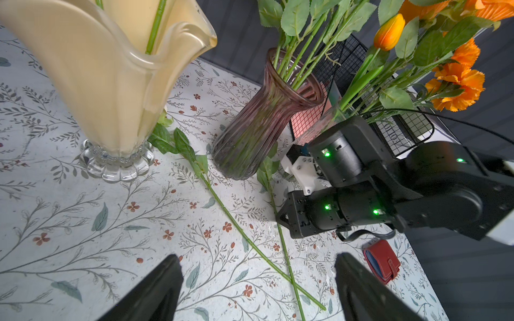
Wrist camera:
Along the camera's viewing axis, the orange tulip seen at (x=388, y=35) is 28cm out.
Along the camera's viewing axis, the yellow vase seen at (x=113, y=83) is 14cm out.
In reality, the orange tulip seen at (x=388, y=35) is 3cm wide.
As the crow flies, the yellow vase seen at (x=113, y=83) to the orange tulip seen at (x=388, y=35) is 37cm.
